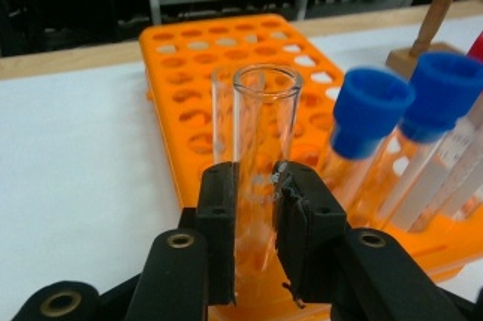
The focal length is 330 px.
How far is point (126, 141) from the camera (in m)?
0.238
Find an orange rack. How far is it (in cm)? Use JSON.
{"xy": [189, 48], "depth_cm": 24.1}
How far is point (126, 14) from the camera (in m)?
1.929
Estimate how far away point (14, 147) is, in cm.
23.3
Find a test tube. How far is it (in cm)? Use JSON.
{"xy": [376, 96], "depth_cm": 7.6}
